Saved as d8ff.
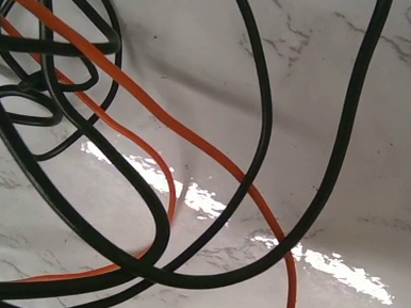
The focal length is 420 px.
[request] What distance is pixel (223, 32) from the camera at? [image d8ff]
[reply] 10.8 centimeters
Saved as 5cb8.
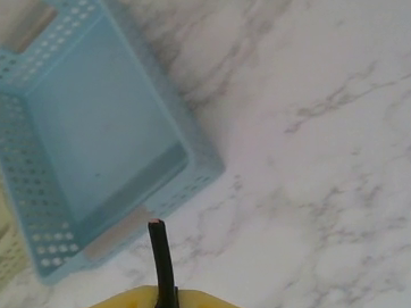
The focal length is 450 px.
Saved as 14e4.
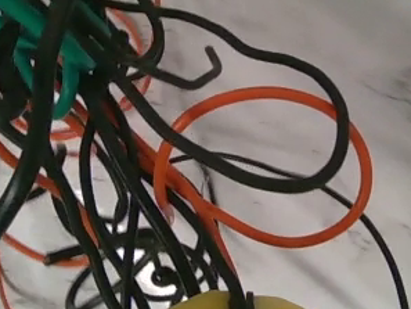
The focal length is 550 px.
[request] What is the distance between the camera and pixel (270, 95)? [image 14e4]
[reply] 16.6 centimeters
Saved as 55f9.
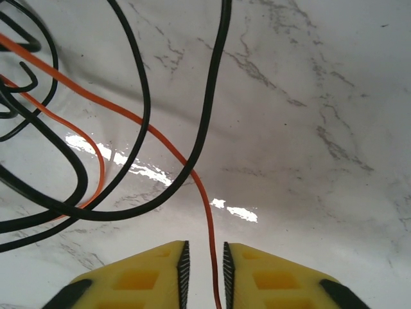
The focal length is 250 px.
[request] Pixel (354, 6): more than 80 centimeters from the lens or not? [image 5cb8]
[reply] no
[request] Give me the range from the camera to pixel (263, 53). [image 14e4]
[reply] 17.8 centimeters
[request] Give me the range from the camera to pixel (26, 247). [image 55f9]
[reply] 13.3 centimeters
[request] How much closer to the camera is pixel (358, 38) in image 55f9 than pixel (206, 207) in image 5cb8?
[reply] 36.6 centimeters
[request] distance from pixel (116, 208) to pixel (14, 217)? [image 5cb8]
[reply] 11.0 centimeters
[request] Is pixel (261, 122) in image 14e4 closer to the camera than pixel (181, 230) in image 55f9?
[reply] no
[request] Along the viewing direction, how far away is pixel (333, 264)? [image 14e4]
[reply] 17.4 centimeters
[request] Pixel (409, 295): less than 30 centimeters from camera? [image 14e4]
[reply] yes
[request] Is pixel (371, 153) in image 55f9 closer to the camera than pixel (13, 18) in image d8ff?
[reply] yes
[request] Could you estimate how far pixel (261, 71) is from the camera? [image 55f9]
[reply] 9.4 centimeters
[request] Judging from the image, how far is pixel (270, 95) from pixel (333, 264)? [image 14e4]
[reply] 5.7 centimeters
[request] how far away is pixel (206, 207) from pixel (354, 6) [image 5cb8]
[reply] 23.5 centimeters
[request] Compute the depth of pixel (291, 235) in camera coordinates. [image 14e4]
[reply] 17.8 centimeters
